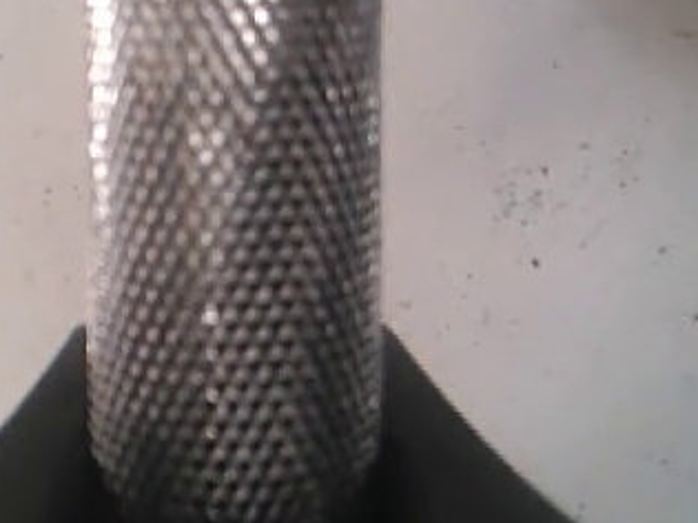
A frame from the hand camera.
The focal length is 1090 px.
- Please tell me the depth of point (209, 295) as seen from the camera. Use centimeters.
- Around 8.1 centimeters
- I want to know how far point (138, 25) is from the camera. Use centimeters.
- Around 7.9 centimeters
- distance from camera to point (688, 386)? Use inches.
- Around 6.6 inches
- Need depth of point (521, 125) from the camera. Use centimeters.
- Around 16.3 centimeters
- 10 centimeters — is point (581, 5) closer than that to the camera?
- No
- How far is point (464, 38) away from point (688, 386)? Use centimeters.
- Around 5.9 centimeters
